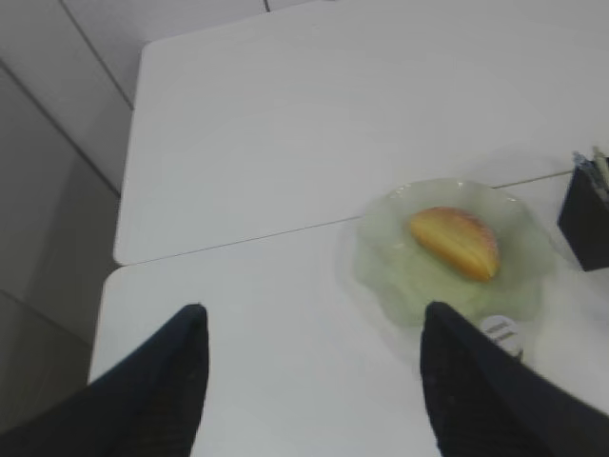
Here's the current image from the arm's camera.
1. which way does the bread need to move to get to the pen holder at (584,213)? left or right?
right
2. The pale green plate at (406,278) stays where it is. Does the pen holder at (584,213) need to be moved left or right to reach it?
left
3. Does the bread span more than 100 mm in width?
No.
